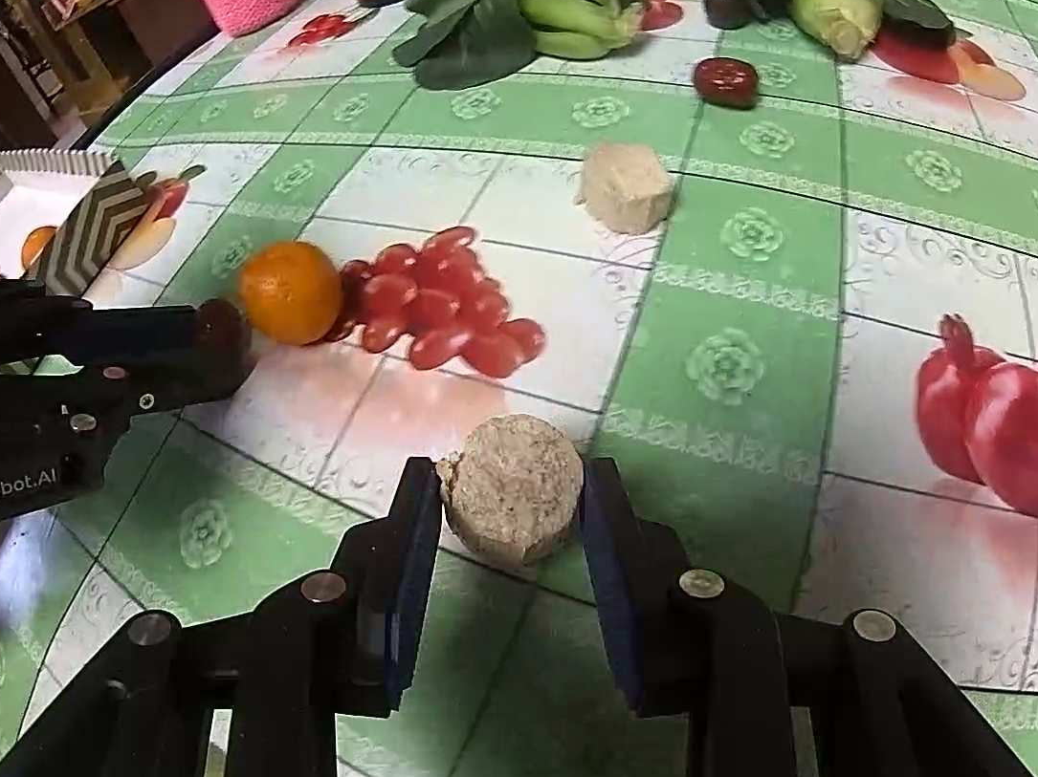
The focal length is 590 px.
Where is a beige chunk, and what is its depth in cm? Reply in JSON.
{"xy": [513, 498], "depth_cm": 11.0}
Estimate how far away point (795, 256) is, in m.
0.16
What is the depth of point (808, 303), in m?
0.15
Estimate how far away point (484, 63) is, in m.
0.26
